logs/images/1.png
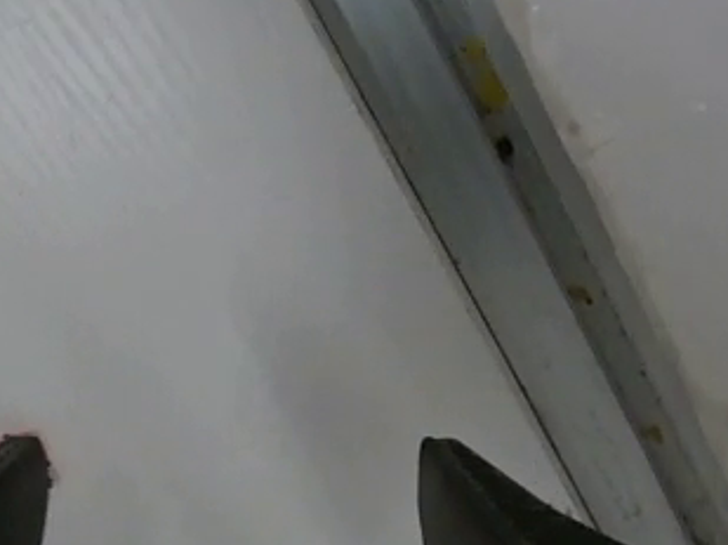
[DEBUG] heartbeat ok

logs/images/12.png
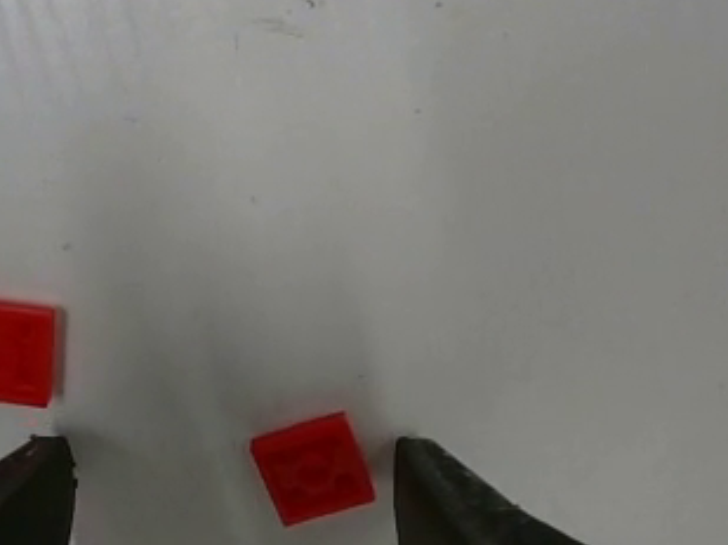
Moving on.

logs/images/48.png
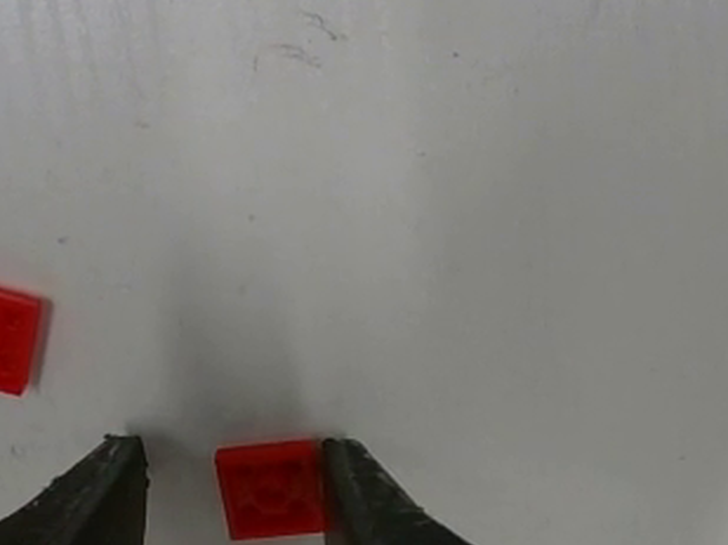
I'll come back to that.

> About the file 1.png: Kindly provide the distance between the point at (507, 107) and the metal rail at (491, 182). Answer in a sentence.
The vector from the point at (507, 107) to the metal rail at (491, 182) has a length of 1.7 cm.
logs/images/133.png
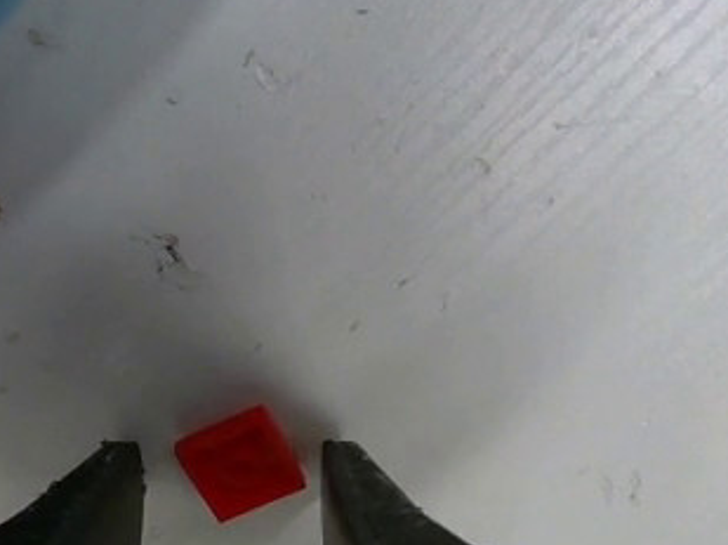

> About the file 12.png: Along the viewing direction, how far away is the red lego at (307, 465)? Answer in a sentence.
The camera depth at the red lego at (307, 465) is 14.6 cm.
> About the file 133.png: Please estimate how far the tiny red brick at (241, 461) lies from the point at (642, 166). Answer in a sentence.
Measured in 3D, the distance from the tiny red brick at (241, 461) to the point at (642, 166) is 7.3 cm.
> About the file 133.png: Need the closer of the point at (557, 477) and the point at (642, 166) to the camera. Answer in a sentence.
Between the point at (557, 477) and the point at (642, 166), the one that comes first in depth is the point at (642, 166).
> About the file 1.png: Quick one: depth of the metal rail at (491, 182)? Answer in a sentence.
The metal rail at (491, 182) lies at roughly 21.0 cm from the camera.
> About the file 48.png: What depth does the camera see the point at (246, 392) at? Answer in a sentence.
The point at (246, 392) is at a depth of 14.3 cm.
